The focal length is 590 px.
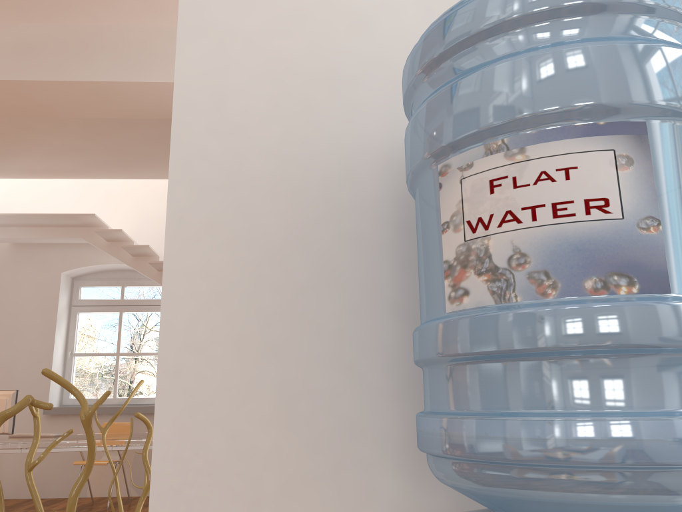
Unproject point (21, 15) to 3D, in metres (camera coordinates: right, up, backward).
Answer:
(-1.99, 1.49, -3.67)

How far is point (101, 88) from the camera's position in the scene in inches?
148

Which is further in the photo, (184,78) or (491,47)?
(184,78)

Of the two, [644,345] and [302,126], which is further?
[302,126]

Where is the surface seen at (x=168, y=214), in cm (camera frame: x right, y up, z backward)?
(-28, 7, -97)

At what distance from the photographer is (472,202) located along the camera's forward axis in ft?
2.00

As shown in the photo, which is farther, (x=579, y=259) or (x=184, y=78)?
(x=184, y=78)

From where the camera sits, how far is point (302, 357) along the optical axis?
922 millimetres

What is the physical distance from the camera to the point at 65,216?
6.39 m

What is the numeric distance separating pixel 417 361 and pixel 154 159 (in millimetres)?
5647

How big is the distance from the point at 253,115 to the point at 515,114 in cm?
55

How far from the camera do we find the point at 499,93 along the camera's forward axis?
0.60m

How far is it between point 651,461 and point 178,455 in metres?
0.65

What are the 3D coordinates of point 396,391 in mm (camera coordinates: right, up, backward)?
(86, -210, -916)

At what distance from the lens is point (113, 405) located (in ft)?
24.0

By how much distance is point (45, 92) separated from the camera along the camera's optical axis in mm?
3798

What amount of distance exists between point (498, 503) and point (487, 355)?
5.7 inches

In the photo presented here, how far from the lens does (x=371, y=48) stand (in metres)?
1.06

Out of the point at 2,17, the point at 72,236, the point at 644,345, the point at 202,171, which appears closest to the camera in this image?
the point at 644,345

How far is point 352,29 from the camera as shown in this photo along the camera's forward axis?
106 centimetres

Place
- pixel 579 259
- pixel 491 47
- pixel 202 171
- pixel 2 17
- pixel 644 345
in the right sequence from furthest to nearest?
1. pixel 2 17
2. pixel 202 171
3. pixel 491 47
4. pixel 579 259
5. pixel 644 345

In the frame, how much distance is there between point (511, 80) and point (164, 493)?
73 centimetres

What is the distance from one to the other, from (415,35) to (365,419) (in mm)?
675
